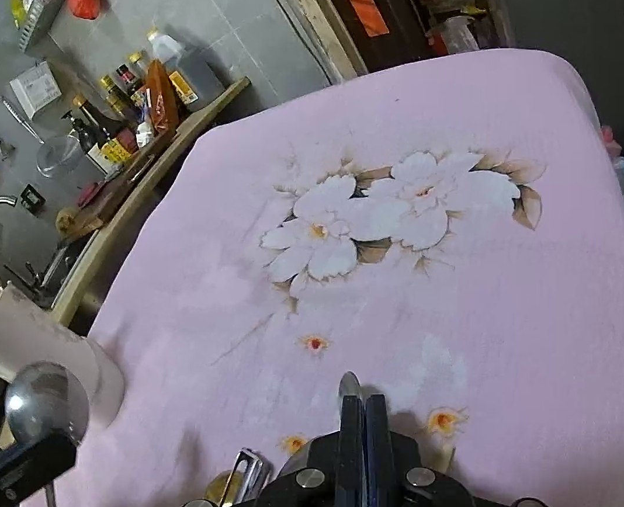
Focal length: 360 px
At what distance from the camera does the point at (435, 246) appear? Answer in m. 0.177 m
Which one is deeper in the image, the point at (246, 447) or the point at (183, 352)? The point at (183, 352)
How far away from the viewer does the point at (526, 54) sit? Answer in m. 0.253 m
